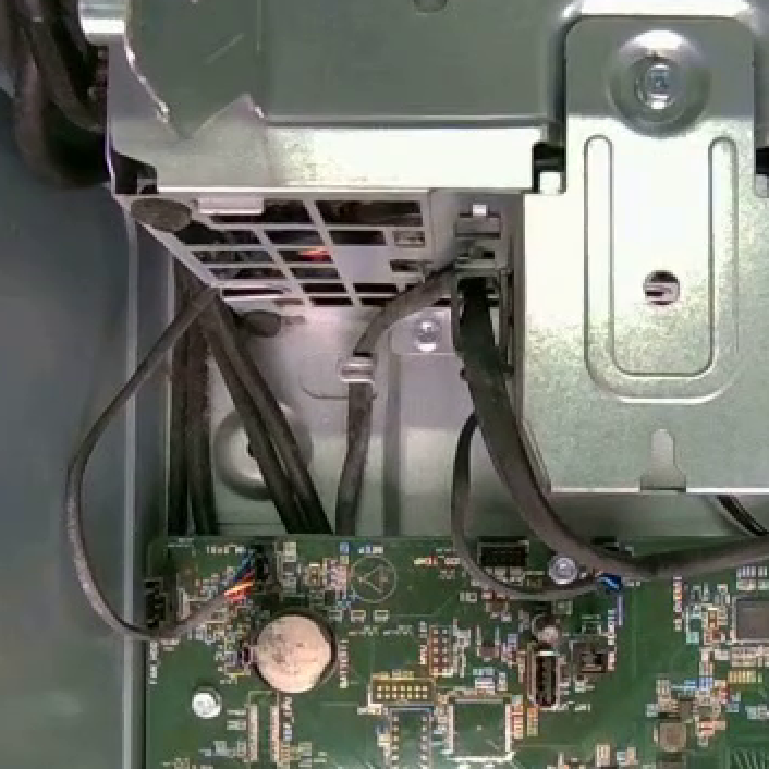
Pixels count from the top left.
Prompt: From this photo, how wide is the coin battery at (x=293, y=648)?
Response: The physical width of the coin battery at (x=293, y=648) comes out to 2 cm.

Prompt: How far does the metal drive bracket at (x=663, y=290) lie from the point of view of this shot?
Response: Measured from the camera, the metal drive bracket at (x=663, y=290) is 15 cm away.

